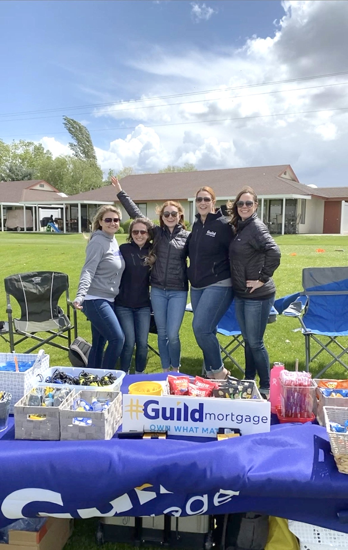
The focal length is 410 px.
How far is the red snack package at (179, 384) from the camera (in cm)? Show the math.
Opposite edges: (167, 381), (189, 381)
Actual size: about 10.3 cm
Size in pixels = 189 - 167 = 22 px
Depth = focal length * actual size / size in pixels = 410 * 10.3 / 22 = 192.0 cm
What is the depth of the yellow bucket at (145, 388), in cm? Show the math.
Opposite edges: (128, 387), (163, 389)
Actual size: about 16.8 cm
Size in pixels = sqrt((163 - 128)^2 + (389 - 387)^2) = 35 px
Depth = focal length * actual size / size in pixels = 410 * 16.8 / 35 = 196.8 cm
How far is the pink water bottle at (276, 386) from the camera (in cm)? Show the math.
Opposite edges: (278, 362), (274, 414)
Actual size: about 26.3 cm
Size in pixels = sqrt((278 - 274)^2 + (414 - 362)^2) = 52 px
Depth = focal length * actual size / size in pixels = 410 * 26.3 / 52 = 207.4 cm
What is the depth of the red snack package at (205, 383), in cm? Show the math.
Opposite edges: (193, 380), (216, 385)
Actual size: about 11.2 cm
Size in pixels = sqrt((216 - 193)^2 + (385 - 380)^2) = 24 px
Depth = focal length * actual size / size in pixels = 410 * 11.2 / 24 = 191.3 cm
